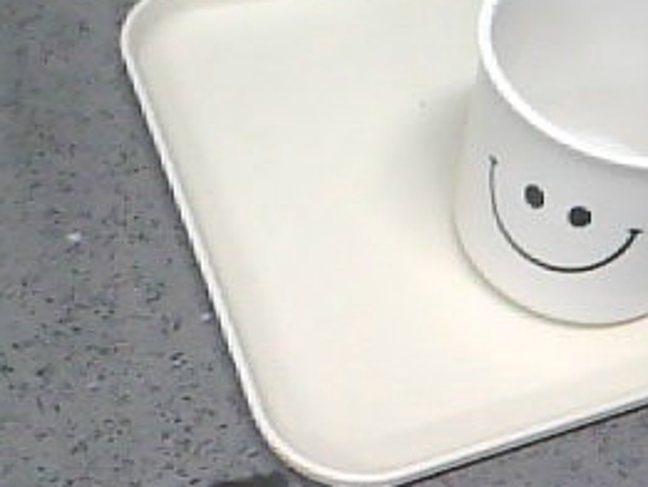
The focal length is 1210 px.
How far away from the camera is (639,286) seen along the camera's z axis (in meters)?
0.366

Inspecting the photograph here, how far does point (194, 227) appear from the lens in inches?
15.55

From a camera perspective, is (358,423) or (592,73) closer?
(358,423)

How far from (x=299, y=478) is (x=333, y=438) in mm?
16

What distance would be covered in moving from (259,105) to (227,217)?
0.054m

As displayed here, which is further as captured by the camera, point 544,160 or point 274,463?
point 274,463

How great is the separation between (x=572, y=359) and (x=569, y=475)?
0.041 m

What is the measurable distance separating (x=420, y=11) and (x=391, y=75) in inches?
1.55

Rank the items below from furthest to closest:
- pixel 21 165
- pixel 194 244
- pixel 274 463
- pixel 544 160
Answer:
pixel 21 165, pixel 194 244, pixel 274 463, pixel 544 160

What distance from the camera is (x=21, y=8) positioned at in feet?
1.560

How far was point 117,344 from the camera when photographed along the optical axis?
1.264ft

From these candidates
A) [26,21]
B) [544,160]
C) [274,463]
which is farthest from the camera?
[26,21]

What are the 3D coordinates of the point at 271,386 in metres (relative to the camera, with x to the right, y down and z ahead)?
(-0.016, 0.043, 0.373)

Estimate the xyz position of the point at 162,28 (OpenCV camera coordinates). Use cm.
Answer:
(-5.9, -7.9, 46.7)

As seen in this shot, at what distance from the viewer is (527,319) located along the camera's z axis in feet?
1.297

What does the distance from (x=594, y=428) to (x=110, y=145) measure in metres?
0.192

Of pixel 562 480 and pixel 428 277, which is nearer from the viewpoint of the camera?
pixel 562 480

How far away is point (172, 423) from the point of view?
0.368 meters

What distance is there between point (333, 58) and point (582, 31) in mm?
109

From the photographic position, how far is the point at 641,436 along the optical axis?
1.218 feet

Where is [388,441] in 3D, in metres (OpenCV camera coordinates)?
(0.019, 0.059, 0.365)

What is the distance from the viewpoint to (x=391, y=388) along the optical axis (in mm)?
377

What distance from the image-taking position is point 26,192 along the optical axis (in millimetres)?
421
